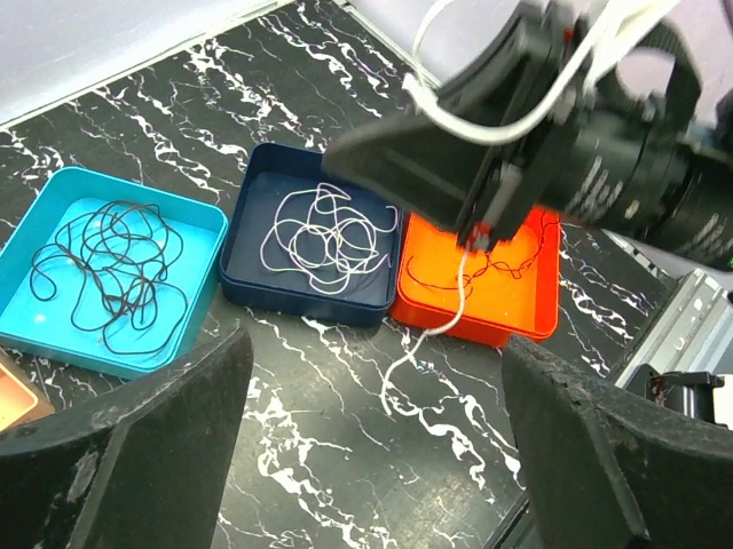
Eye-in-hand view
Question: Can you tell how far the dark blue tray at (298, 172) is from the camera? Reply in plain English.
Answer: Around 622 millimeters.

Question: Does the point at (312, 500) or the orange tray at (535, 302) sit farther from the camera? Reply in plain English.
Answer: Probably the orange tray at (535, 302).

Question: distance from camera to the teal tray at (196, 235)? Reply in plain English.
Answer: I'd estimate 567 millimeters.

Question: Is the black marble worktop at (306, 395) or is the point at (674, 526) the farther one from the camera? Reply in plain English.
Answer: Farther: the black marble worktop at (306, 395)

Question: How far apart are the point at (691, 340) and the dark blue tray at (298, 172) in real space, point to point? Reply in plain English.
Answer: Just about 556 millimeters.

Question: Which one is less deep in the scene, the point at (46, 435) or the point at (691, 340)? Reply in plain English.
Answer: Going with the point at (46, 435).

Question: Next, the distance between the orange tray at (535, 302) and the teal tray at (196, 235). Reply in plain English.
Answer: Straight line: 412 millimeters.

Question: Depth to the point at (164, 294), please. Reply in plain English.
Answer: The camera is 530 millimeters from the point at (164, 294).

